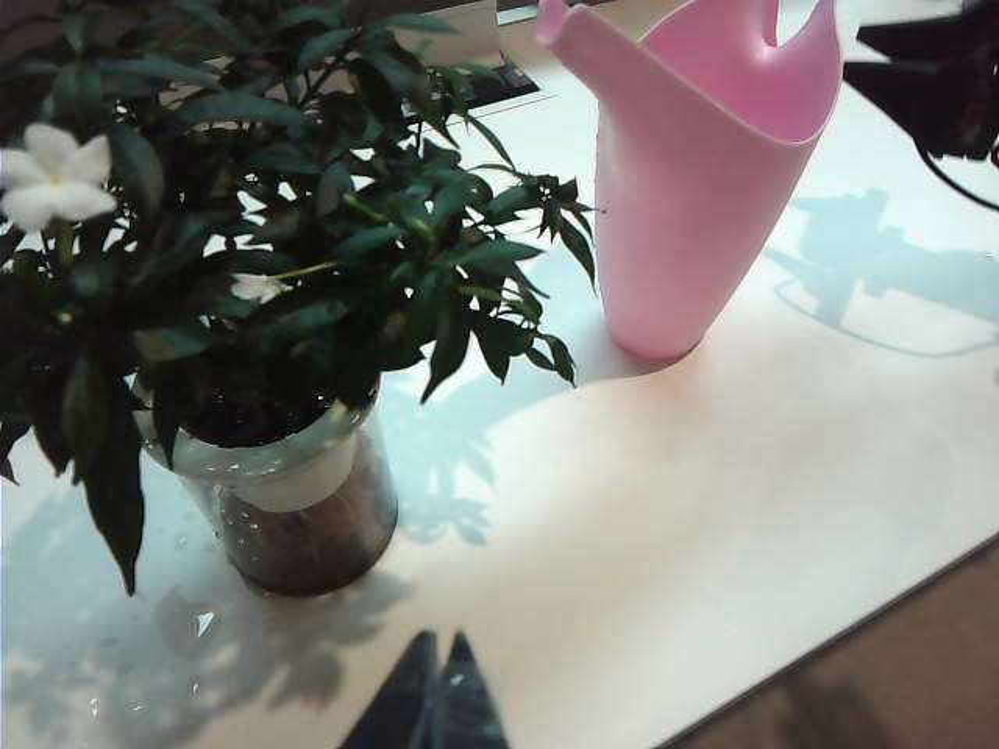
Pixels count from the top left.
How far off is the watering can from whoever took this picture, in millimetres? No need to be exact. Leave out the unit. 367
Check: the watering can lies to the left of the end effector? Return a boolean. False
